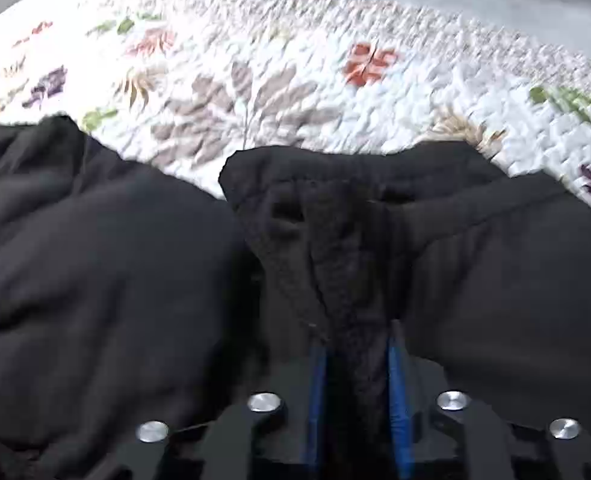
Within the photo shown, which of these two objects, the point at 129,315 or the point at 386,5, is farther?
the point at 386,5

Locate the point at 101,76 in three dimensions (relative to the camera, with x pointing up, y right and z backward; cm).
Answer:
(18.8, -23.8, -36.6)

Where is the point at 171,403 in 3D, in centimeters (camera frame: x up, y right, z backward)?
(-6.2, -5.0, -12.8)

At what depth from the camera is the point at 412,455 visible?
6.5cm

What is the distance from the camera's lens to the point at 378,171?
21.0 cm

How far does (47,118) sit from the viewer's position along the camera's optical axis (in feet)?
0.749

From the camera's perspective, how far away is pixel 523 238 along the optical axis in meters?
0.167

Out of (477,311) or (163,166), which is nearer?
(477,311)

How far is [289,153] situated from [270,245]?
6.8 centimetres

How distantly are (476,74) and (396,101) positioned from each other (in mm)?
131

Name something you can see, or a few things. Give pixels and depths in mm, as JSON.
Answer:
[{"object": "pants", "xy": [345, 237], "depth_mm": 137}]

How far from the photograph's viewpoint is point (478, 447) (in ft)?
0.188

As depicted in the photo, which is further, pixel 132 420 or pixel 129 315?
pixel 129 315

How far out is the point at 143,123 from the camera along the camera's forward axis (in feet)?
1.037

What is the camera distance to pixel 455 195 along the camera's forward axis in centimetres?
18.9

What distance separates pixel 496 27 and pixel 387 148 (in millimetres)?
396

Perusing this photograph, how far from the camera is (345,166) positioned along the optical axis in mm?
208

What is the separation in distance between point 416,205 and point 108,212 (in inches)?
6.34
